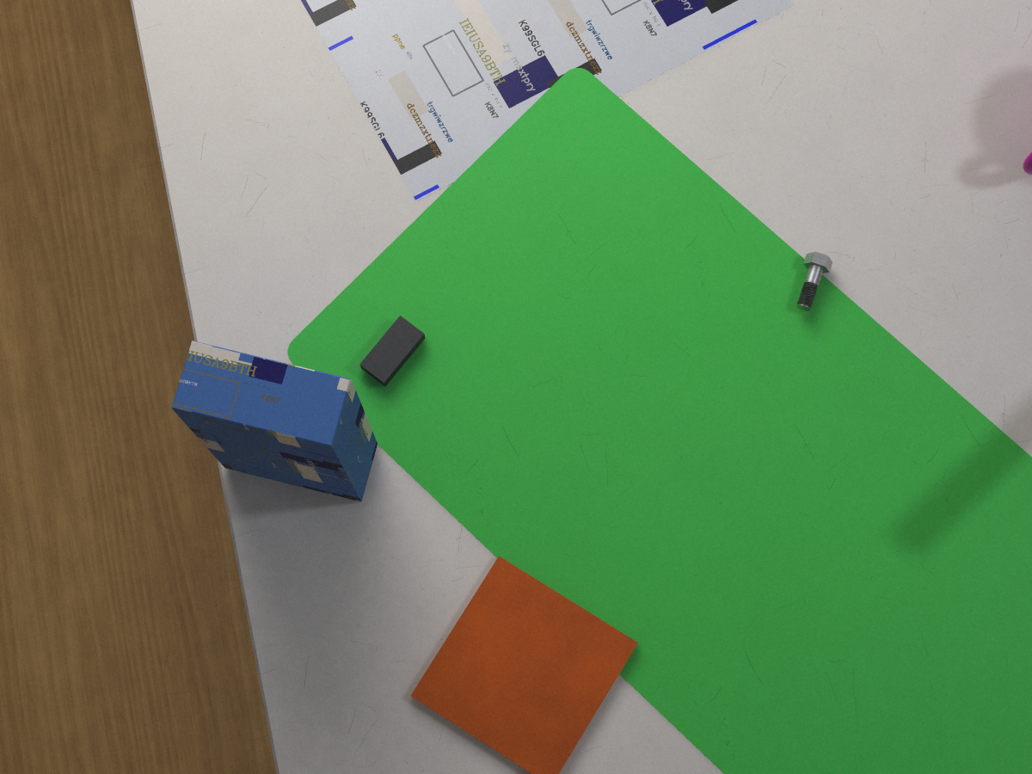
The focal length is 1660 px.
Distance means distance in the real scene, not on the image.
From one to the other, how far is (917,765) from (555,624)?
0.786 ft

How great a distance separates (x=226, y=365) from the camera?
0.914 m

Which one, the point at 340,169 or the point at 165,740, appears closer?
the point at 340,169

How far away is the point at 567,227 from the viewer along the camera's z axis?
3.653 feet

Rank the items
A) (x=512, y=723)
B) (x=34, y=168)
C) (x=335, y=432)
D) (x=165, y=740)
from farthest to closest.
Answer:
(x=34, y=168), (x=165, y=740), (x=512, y=723), (x=335, y=432)

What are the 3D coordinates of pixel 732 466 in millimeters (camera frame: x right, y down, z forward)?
(140, 51, 1073)

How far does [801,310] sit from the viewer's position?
1.099m

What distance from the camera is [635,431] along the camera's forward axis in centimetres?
107.9

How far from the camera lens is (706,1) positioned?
1.153m

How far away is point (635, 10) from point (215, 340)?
0.368m

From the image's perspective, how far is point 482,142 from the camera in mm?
1129

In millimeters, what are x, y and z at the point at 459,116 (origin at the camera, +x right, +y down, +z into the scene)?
(-38, -184, 1133)

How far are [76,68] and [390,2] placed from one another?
36.78 inches

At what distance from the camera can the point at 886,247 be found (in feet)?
3.641

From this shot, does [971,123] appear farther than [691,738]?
Yes

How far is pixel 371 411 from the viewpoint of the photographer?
1.083 m

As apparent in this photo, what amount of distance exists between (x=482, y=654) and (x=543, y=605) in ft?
0.163

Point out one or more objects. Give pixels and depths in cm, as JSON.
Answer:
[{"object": "block", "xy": [392, 351], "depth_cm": 108.1}, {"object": "box", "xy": [277, 420], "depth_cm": 90.6}]
